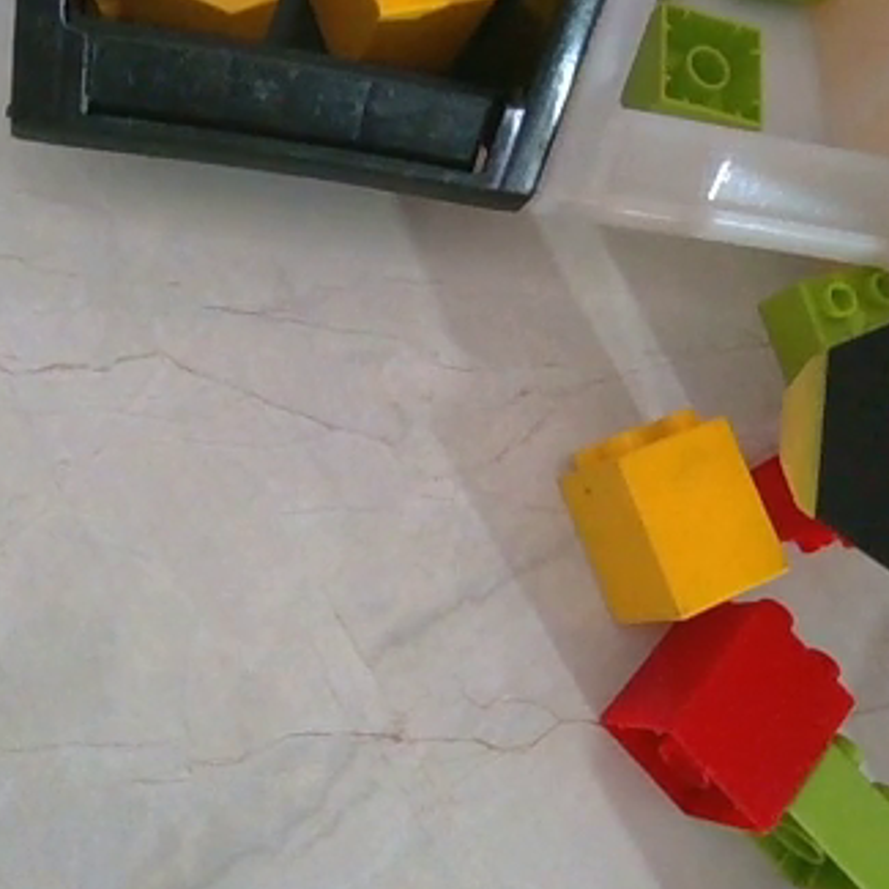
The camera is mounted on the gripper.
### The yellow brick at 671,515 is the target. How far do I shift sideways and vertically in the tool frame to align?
Go 6.7 centimetres right and 7.2 centimetres down.

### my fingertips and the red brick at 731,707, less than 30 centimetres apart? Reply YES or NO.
YES

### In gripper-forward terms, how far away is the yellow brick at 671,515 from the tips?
13.1 centimetres more.

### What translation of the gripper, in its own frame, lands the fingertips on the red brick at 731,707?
Shift 7.8 centimetres right, 10.4 centimetres down and 10.5 centimetres forward.

